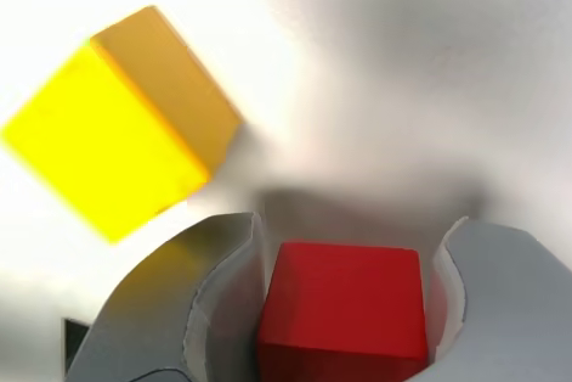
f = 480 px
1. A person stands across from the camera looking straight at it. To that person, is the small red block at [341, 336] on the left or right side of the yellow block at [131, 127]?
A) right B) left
B)
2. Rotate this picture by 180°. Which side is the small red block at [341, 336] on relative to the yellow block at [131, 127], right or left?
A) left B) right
A)
